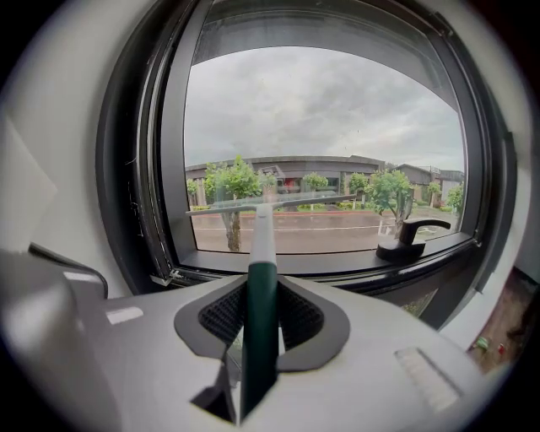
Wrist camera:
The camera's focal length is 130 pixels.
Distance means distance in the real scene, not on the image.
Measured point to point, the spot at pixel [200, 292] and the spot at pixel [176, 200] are 16.8 centimeters apart.
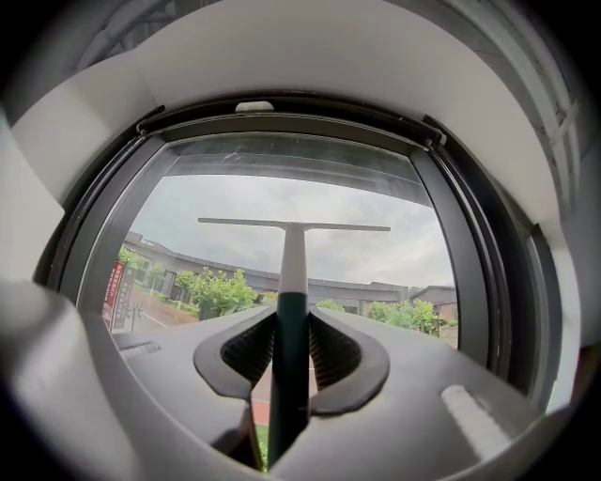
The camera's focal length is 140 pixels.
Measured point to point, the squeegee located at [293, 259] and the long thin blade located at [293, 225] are 3.9 centimeters apart.
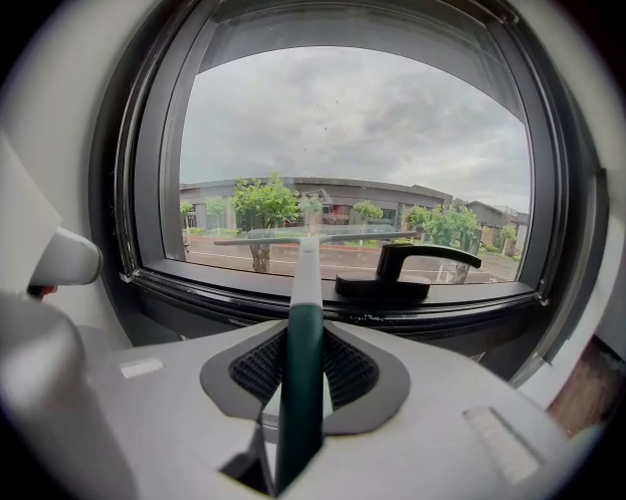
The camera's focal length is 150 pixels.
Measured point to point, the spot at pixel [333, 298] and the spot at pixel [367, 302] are 3.9 centimeters apart.
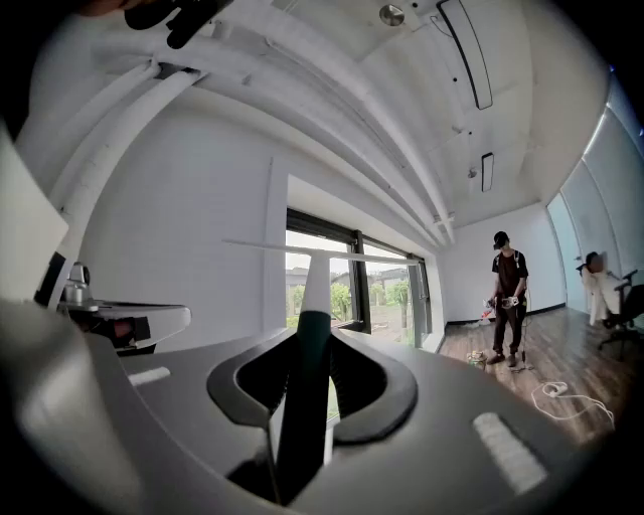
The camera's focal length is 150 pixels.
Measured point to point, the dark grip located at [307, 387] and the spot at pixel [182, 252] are 53.2 centimeters apart.
